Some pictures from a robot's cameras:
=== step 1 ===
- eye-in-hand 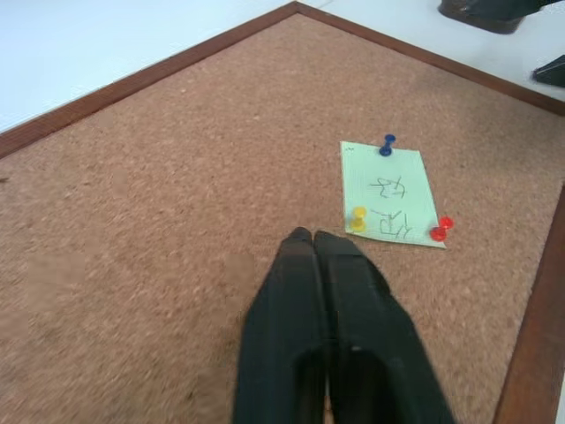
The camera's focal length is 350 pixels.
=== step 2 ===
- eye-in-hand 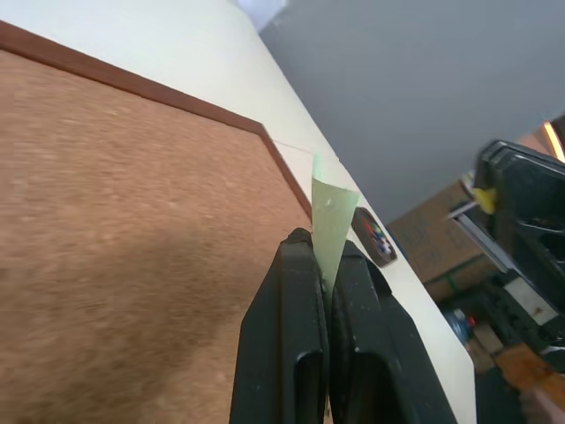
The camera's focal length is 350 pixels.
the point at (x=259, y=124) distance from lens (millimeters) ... 348
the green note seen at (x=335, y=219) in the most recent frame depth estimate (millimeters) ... 80
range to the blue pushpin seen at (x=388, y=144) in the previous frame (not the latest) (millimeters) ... 208
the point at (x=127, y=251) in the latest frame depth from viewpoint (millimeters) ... 137
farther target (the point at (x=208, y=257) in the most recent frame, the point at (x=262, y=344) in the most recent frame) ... point at (x=208, y=257) in the most recent frame
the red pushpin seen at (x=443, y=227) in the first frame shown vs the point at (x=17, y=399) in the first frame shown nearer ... point at (x=17, y=399) in the first frame shown
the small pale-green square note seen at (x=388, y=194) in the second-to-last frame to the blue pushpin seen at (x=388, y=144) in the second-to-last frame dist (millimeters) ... 35
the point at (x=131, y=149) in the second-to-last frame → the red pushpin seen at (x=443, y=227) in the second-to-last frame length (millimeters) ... 173
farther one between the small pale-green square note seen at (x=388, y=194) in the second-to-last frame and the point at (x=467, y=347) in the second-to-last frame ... small pale-green square note seen at (x=388, y=194) in the second-to-last frame
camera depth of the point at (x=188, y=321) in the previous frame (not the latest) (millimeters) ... 140
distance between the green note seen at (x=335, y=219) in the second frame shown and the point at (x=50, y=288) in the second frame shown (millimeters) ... 90
